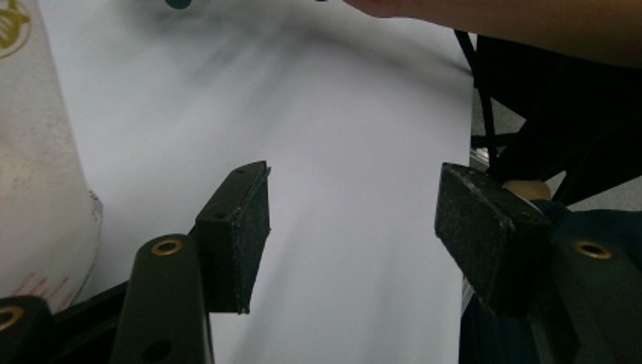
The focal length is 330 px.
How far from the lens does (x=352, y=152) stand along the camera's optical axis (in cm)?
24.7

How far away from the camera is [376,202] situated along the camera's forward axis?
23.2 cm

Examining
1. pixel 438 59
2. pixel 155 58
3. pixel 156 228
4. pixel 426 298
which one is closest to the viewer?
pixel 156 228

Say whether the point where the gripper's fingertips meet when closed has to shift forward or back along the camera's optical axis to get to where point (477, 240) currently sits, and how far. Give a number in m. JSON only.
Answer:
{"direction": "back", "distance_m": 0.029}

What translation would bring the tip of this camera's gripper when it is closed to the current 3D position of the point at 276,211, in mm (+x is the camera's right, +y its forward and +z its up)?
(-38, 92, -16)

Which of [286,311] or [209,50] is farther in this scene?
[209,50]

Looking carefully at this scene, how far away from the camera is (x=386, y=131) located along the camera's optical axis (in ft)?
0.89

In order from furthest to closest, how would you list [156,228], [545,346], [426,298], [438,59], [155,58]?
[438,59] > [155,58] > [426,298] > [156,228] > [545,346]

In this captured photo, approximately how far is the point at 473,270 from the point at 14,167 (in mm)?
115

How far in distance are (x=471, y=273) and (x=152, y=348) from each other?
74 mm

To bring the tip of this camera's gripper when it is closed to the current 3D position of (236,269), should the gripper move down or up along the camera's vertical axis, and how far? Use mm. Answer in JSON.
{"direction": "down", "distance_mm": 18}

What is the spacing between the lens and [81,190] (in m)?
0.10

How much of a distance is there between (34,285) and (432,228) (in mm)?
217

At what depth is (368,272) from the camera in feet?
0.67

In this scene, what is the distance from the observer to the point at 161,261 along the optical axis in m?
0.07

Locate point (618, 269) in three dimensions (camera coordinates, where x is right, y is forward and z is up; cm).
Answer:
(5.7, 6.2, -1.7)

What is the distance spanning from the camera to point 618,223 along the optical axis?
0.25m

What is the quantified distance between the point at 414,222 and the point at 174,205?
0.518ft

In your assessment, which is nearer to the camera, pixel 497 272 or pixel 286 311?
pixel 497 272

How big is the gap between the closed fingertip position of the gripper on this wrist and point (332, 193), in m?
0.11

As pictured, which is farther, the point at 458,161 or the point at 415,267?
the point at 458,161

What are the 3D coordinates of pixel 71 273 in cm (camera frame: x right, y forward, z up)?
(-8.4, 11.0, -3.1)

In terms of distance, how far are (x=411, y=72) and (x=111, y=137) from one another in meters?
0.26

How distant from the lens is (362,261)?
0.21 metres

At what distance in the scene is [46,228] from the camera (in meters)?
0.09

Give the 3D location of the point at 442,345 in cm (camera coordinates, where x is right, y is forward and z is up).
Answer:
(7.3, 19.7, -9.8)

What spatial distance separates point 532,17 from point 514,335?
24.1 cm
